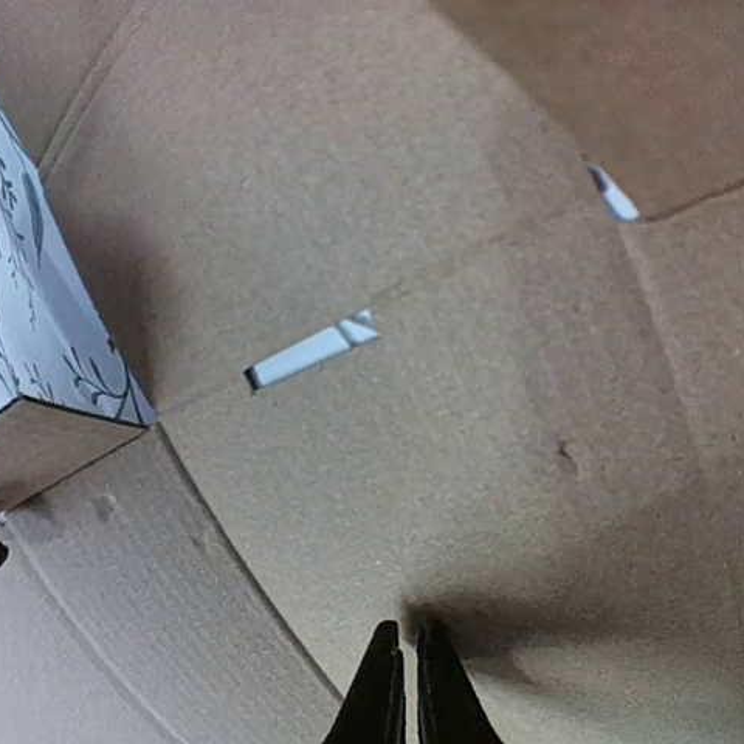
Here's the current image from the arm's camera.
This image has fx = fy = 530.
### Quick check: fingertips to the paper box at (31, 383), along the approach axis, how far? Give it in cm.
7.7

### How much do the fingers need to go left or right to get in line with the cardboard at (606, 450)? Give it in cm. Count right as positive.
2.5

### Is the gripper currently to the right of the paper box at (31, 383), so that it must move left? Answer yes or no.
yes

